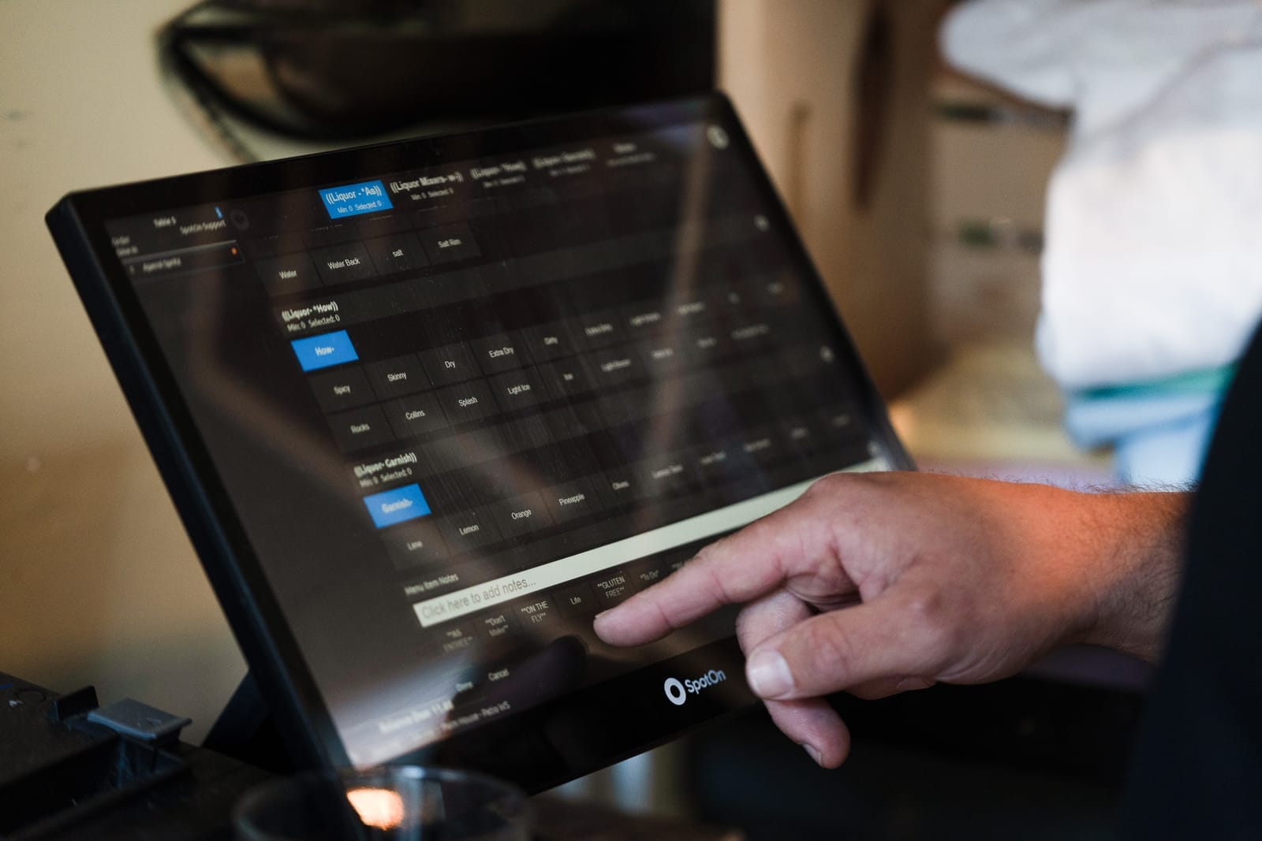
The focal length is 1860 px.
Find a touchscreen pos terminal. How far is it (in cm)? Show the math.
Pixel: (477, 416)
Edges: (124, 385), (900, 448)
Apparent size = √((900 − 124)² + (448 − 385)²) = 779 px
Physical size ≈ 30.0 cm
Depth = focal length × physical size ÷ apparent size = 1860 × 30.0 ÷ 779 = 71.6 cm
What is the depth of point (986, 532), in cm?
73.7
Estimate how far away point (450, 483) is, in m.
0.709
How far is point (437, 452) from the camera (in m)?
0.709
